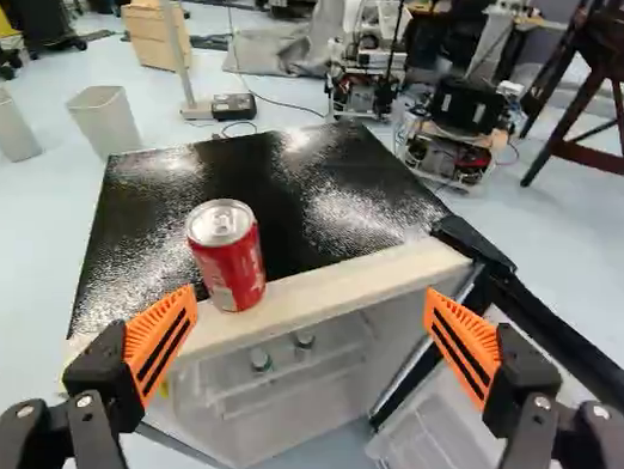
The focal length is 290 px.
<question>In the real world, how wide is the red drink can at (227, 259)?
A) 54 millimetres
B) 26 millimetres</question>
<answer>A</answer>
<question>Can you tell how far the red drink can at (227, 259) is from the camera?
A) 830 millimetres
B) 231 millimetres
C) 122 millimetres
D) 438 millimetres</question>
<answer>B</answer>
